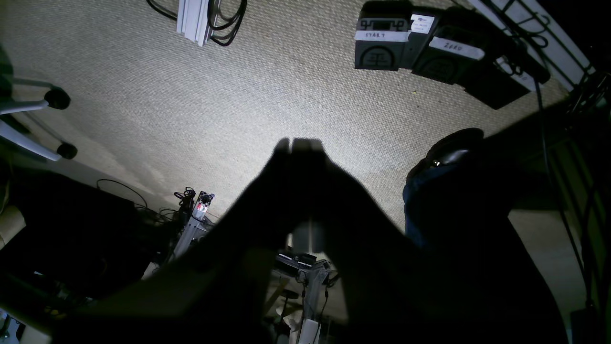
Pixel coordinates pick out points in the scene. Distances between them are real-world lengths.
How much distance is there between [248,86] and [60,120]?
0.92m

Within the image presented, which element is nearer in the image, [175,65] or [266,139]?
[175,65]

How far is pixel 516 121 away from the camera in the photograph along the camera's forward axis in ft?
1.96

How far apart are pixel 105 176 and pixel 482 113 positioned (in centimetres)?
169.6

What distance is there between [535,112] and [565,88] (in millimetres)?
100

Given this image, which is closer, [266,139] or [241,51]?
[241,51]

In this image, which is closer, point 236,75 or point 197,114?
point 236,75

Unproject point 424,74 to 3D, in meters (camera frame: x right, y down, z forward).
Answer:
(0.241, -0.200, 0.534)

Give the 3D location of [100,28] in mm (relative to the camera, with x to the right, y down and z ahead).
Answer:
(-530, -371, 667)

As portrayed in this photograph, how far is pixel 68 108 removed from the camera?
3.200 feet

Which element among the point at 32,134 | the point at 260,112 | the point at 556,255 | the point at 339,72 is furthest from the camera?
the point at 32,134

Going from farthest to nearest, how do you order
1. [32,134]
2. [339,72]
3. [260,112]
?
1. [32,134]
2. [260,112]
3. [339,72]

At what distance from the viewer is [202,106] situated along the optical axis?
2.642 feet

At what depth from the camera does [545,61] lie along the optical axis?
44.5 centimetres

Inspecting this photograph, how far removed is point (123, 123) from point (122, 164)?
1.141 ft

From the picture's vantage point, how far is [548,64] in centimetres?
44.9

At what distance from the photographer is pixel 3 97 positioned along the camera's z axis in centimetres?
100.2

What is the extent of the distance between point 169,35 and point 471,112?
0.75 m

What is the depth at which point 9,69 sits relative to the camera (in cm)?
86.9

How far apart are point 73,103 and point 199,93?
0.57m

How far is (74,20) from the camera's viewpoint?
666mm

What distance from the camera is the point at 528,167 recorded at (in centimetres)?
61.4

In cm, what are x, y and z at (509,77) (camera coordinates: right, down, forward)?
(38.9, -18.3, 49.7)
